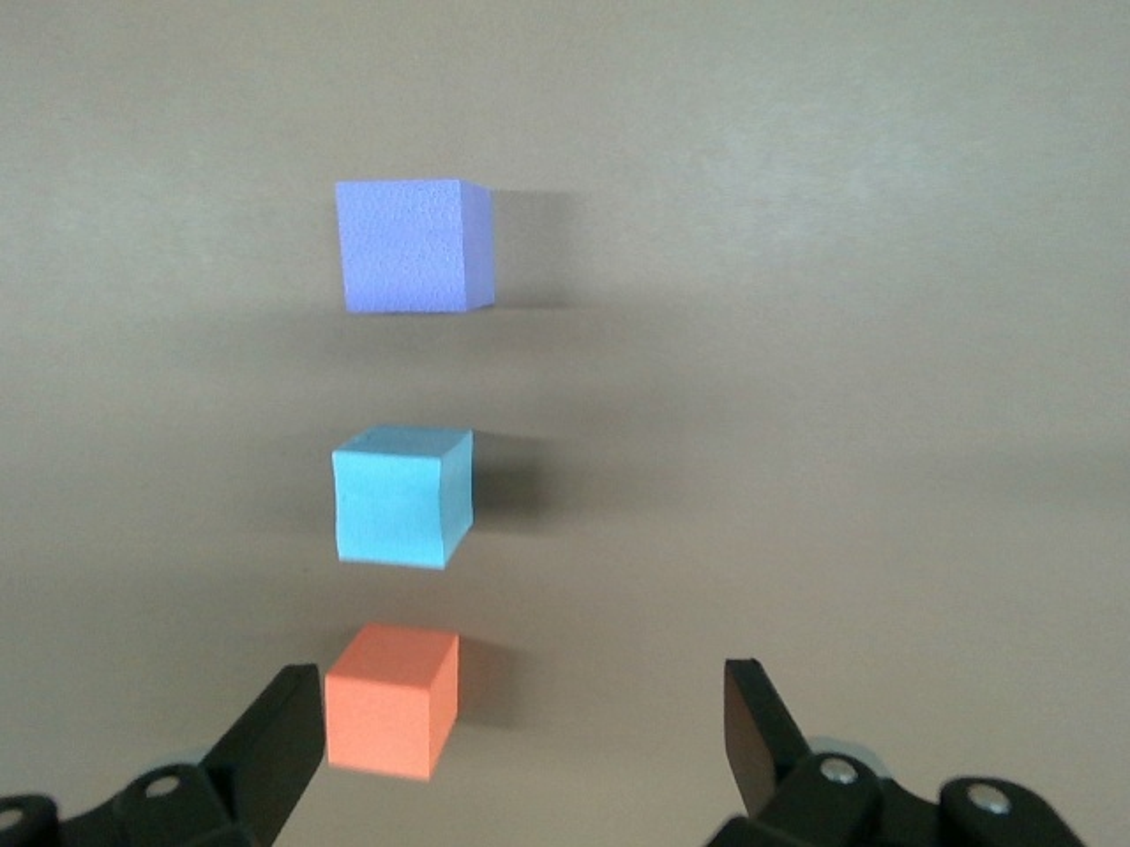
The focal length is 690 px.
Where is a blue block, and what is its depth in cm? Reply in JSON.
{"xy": [401, 477], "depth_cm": 34.5}
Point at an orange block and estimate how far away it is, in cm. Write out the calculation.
Position in the image: (394, 680)
Endpoints: (382, 771), (398, 627)
Apparent span = √((398 - 382)² + (771 - 627)²) = 145 px
True span ≈ 8.3 cm
Distance from the camera = focal length × true span / apparent span = 690 × 8.3 / 145 = 39.5 cm
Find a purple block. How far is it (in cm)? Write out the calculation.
Position in the image: (417, 237)
Endpoints: (414, 180), (418, 310)
Apparent span = √((418 - 414)² + (310 - 180)²) = 130 px
True span ≈ 5.9 cm
Distance from the camera = focal length × true span / apparent span = 690 × 5.9 / 130 = 31.3 cm
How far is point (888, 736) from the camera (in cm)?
42.1
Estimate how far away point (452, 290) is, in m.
0.32
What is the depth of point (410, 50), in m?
0.35
